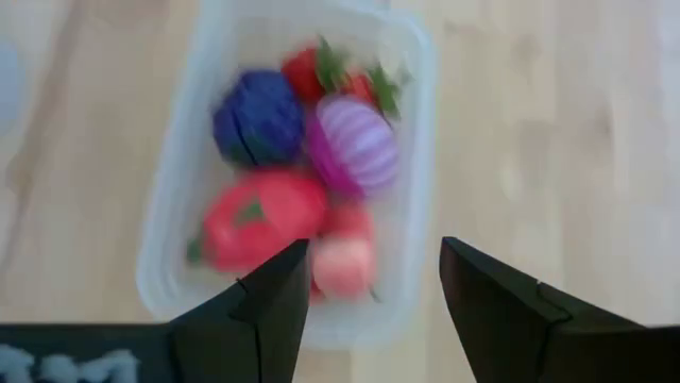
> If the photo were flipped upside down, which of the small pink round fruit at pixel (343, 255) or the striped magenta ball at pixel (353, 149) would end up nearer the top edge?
The small pink round fruit.
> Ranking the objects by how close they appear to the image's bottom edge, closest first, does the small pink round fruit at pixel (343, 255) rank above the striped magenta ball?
Yes.
